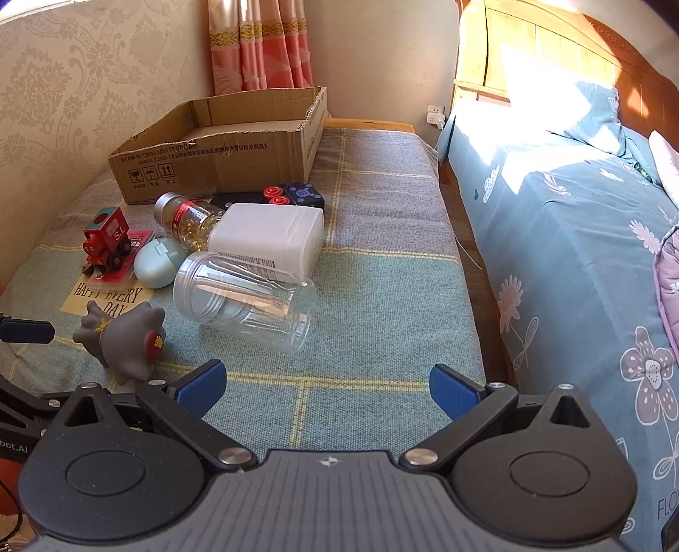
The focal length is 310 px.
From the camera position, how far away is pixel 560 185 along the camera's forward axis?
23.81 inches

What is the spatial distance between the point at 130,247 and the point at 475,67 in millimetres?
1401

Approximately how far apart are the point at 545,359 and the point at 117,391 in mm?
664

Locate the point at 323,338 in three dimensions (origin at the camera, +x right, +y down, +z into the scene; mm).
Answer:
(-4, 33, 220)

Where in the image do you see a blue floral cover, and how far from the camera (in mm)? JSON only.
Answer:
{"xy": [573, 255], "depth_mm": 454}

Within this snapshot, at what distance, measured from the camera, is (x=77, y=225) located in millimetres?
331

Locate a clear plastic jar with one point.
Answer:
(246, 297)

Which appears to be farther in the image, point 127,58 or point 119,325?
point 127,58

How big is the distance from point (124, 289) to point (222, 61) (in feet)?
2.851

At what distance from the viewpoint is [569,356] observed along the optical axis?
0.432 meters

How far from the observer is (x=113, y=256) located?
0.249 meters

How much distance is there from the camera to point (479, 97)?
3.456ft

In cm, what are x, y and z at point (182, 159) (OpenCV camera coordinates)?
(-16.3, -14.8, 30.5)

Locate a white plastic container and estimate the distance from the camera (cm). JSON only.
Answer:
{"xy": [267, 238], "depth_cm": 23.2}

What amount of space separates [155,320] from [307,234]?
4.93 inches

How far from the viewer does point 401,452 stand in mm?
165

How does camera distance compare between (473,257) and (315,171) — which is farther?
(473,257)

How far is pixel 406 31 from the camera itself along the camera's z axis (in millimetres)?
1027

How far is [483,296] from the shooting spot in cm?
90.4

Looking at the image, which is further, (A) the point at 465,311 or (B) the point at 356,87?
(B) the point at 356,87
